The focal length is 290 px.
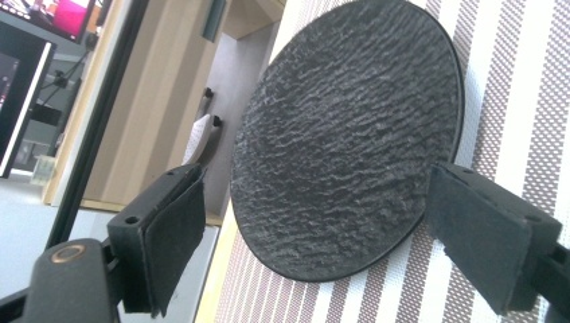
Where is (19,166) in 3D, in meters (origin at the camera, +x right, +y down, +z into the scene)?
(-1.151, 0.023, 1.249)

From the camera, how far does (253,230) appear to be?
0.237 m

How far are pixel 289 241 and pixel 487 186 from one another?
0.154 m

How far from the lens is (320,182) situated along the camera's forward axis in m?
0.215

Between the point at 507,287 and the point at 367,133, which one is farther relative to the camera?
the point at 367,133

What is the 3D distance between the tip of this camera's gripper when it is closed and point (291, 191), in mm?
120

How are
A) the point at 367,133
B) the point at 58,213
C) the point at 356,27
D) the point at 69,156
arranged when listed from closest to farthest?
the point at 367,133 → the point at 356,27 → the point at 58,213 → the point at 69,156

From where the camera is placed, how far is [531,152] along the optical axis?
13.3cm

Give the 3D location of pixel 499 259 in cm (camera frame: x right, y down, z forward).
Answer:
(4.8, 2.2, 6.6)

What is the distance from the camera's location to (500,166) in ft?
0.461

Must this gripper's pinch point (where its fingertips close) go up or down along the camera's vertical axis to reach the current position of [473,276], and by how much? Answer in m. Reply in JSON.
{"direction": "down", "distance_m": 0.023}

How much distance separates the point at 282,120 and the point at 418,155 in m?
0.134

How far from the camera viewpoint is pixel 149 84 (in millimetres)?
1155

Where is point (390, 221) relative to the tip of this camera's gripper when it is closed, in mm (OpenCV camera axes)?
(47, 25, 44)

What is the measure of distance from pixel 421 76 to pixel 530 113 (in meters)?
0.055

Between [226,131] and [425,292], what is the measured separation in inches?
64.42

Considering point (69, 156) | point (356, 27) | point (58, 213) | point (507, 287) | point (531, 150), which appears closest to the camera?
point (507, 287)

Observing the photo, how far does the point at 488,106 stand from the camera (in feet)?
0.498

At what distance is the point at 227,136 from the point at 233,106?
0.619ft

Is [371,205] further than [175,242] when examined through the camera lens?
Yes

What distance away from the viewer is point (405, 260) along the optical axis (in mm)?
162

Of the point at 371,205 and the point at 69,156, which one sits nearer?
the point at 371,205

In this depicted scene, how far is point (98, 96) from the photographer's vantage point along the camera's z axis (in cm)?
79.0

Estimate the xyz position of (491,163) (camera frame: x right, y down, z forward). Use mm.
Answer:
(102, 1, 144)

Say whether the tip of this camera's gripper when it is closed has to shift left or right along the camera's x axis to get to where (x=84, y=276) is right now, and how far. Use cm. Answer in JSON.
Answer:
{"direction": "left", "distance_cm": 4.9}

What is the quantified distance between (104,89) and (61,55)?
3.306 feet

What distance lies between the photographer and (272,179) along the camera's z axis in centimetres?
25.1
